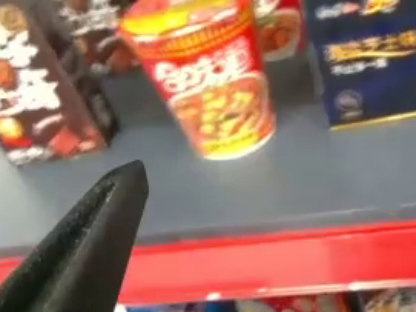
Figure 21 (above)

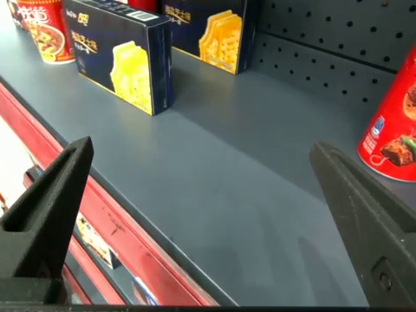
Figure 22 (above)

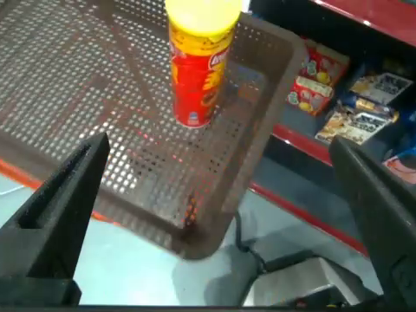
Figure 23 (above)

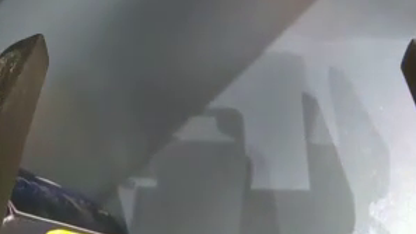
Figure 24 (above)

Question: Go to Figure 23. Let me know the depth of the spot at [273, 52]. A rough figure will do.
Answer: 440 mm

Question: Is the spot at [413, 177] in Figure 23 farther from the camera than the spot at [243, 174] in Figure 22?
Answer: yes

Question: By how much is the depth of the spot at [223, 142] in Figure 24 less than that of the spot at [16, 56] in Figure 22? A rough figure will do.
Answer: 133 mm

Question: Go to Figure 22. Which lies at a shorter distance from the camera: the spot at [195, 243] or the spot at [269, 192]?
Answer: the spot at [195, 243]

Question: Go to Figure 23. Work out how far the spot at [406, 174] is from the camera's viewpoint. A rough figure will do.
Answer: 690 mm

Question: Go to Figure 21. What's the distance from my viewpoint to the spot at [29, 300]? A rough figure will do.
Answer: 90 mm

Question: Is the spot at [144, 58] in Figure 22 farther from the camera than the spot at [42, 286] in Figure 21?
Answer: yes

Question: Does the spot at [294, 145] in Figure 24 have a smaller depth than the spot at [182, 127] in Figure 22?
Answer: yes

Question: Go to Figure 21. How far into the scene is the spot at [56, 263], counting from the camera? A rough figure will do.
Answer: 97 mm

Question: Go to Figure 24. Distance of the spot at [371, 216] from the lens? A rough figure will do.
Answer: 239 mm

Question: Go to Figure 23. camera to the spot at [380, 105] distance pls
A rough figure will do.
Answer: 648 mm

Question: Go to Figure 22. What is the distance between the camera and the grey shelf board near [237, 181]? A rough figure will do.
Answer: 249 mm

